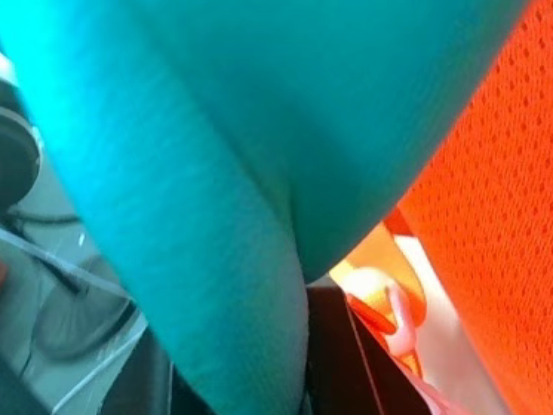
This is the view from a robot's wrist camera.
The camera's distance to pixel (214, 369) comes out to 6.0 centimeters.
The camera's distance to pixel (114, 251) comes out to 5.8 centimeters.
The camera's distance to pixel (146, 375) comes out to 6.4 centimeters.
The camera's distance to pixel (289, 269) comes out to 6.4 centimeters.
The camera's distance to pixel (340, 350) comes out to 7.0 centimeters.
The camera's distance to pixel (309, 397) comes out to 6.4 centimeters.
The range from the camera to pixel (108, 397) is 6.3 centimeters.
From pixel (108, 397) to pixel (214, 369) it is 1.3 centimeters.
